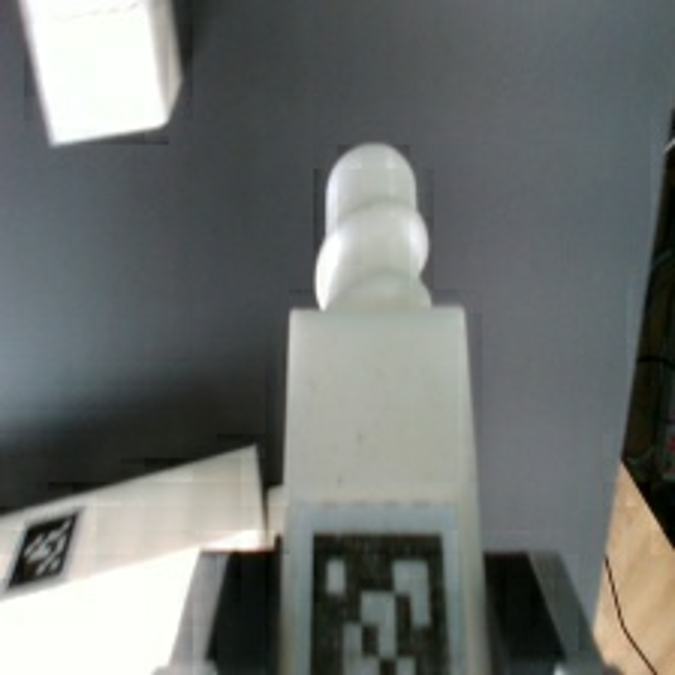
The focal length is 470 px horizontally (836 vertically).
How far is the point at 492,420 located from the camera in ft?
0.729

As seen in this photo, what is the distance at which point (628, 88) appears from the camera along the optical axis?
0.615 ft

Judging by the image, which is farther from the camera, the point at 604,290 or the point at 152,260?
the point at 604,290

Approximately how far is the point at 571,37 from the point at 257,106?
0.384ft

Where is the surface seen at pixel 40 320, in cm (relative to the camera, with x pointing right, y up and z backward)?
(-11.2, 0.2, -17.7)

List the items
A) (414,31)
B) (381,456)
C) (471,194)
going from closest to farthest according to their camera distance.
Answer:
(381,456) < (414,31) < (471,194)

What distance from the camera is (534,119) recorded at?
0.606 feet

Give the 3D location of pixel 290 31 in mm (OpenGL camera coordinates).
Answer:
(-18, 58, -163)

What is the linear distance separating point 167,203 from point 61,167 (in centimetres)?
3.4

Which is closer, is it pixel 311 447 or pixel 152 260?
pixel 311 447

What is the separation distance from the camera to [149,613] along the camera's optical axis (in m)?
0.185

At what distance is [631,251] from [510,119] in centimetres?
7.1

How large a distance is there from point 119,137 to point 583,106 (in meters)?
0.172

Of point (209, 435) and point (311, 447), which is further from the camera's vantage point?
point (209, 435)

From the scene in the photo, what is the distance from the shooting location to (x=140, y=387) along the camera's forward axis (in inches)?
7.50

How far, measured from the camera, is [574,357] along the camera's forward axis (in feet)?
0.719

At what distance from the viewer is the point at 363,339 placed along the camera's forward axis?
82mm

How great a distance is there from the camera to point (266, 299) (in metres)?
0.189

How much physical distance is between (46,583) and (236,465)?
72 mm

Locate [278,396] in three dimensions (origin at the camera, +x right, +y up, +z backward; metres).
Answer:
(-0.027, -0.015, -0.201)

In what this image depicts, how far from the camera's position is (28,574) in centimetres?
17.9

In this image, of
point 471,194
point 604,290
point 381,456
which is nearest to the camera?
point 381,456
